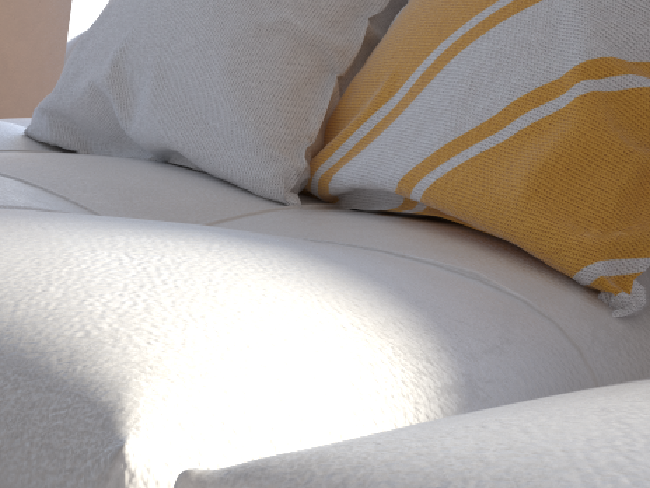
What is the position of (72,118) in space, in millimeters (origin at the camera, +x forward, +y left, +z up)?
(1419, 292, 144)

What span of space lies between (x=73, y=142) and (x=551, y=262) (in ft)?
2.37

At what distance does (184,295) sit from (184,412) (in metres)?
0.11

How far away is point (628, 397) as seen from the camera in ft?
1.71

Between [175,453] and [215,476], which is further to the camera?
[175,453]

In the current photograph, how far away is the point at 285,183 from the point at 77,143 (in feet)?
1.26

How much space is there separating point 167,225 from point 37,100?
2.62 m

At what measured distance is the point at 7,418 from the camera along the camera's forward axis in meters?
0.49

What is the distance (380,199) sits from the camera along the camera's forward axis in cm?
112

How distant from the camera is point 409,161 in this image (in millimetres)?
1018

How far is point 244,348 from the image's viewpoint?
0.56 meters

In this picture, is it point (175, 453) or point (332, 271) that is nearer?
point (175, 453)

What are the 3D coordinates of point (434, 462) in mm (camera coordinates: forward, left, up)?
(422, -37, -72)

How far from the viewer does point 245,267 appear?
2.22 ft

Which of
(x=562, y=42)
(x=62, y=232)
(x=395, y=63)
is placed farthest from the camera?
(x=395, y=63)

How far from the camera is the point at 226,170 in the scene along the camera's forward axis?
3.89 feet

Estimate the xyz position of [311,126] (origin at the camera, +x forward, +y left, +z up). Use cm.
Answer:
(118, 1, 11)

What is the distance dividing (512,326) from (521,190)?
189 mm

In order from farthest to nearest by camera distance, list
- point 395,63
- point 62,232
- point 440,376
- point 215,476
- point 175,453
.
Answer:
point 395,63 > point 62,232 > point 440,376 > point 175,453 > point 215,476

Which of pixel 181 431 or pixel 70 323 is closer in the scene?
pixel 181 431

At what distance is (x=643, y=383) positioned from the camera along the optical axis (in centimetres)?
58

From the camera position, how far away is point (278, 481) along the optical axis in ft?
1.39

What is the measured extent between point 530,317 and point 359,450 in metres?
0.36
